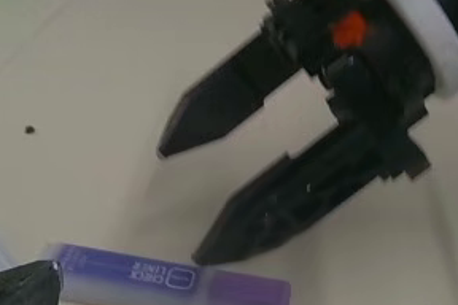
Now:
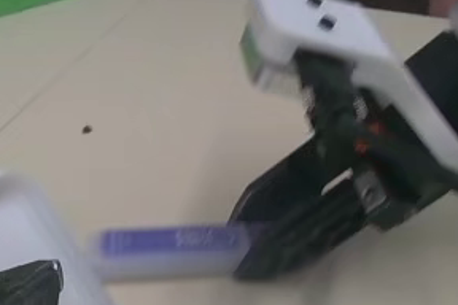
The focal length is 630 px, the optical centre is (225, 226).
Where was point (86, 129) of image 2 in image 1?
[29, 129]
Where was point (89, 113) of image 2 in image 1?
[32, 113]
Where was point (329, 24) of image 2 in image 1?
moved
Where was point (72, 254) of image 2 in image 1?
hidden
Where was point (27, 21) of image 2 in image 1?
out of view
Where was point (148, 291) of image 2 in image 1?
out of view
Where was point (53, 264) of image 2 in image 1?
on the gripper
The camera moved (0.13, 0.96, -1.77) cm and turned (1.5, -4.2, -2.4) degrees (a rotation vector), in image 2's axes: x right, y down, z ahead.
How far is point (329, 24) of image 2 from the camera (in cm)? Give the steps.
In image 1: it moved, so can't triangulate
Depth by eye: about 21.1 cm
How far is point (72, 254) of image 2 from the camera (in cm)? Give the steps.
In image 1: hidden, so can't triangulate
Depth by eye: about 22.1 cm
